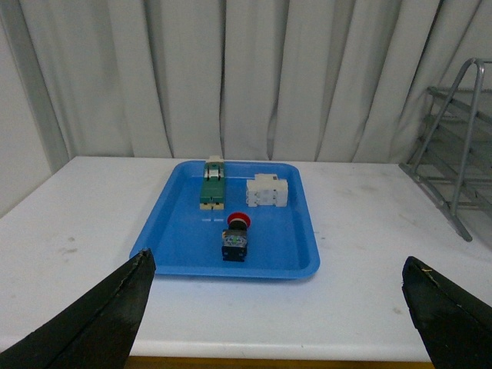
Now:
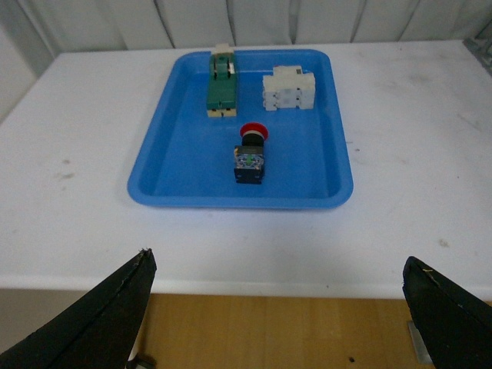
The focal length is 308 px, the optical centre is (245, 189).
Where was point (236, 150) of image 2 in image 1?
[224, 233]
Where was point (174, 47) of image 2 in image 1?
[173, 157]
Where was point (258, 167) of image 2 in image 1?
[242, 245]
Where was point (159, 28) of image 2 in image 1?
[164, 142]
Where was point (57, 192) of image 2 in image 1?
[59, 263]
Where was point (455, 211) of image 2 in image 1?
hidden
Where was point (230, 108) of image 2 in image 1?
[219, 203]
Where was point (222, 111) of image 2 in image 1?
[212, 205]
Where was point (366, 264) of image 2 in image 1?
[334, 327]
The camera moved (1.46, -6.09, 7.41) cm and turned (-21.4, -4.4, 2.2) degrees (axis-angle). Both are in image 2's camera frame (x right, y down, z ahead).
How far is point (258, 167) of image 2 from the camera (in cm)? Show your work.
Same point in image 1: (242, 245)
Lens distortion: small
Corrected for the turn = (242, 245) rotated by (21.4, 4.4, -2.2) degrees = (266, 128)
Shift in y = 128 - 167 = -39 px
Pixels from centre = 128 - 189 = -61 px
Depth = (focal length * move down - pixels from centre * move ahead) / shift = (308 * (-6.09) - (-61) * 7.41) / (-39) = (-1875.72 - (-452.01)) / (-39) = -1423.71 / (-39) = 36.5 cm
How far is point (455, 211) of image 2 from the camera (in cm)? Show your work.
Same point in image 1: hidden, so can't triangulate
Estimated depth ≈ 35.3 cm
